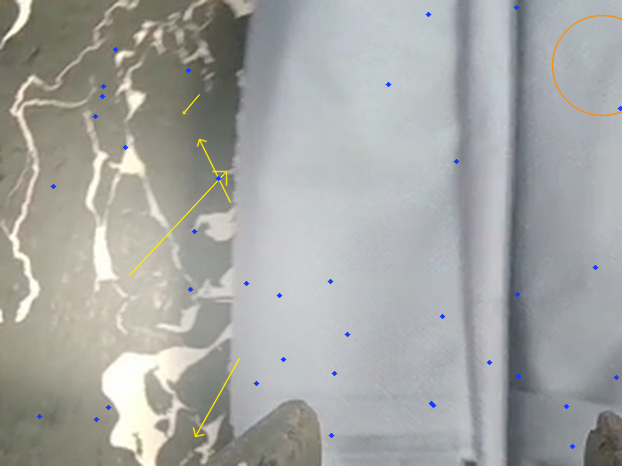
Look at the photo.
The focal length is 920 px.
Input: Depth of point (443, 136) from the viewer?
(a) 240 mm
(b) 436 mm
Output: (a)
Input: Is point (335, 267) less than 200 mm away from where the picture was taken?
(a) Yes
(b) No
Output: (b)
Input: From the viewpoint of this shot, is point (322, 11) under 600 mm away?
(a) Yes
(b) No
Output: (a)
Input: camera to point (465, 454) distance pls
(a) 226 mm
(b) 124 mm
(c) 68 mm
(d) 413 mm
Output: (a)
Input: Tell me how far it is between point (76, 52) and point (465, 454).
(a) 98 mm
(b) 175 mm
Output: (b)
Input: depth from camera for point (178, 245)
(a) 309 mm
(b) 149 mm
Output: (a)
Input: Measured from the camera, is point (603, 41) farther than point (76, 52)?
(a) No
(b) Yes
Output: (a)
